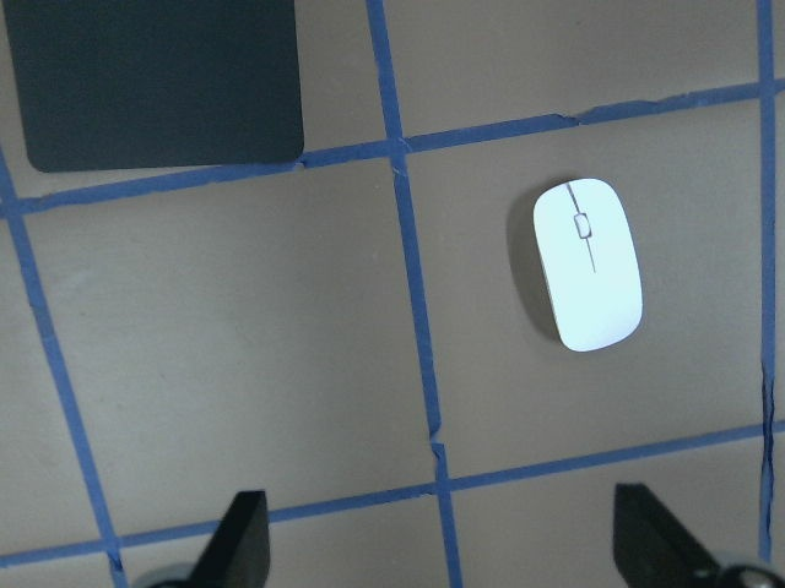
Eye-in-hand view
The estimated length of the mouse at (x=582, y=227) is 112 mm.
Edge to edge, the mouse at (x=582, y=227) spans 59 mm.
